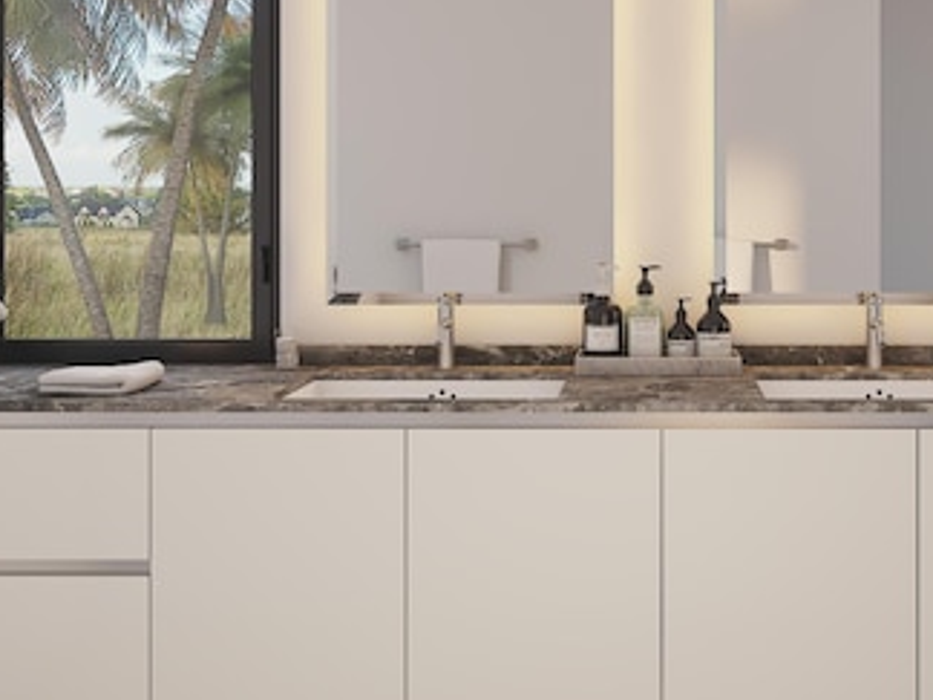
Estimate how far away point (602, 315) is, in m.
3.40
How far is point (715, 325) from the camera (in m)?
3.42
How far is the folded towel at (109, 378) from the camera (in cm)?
297.7
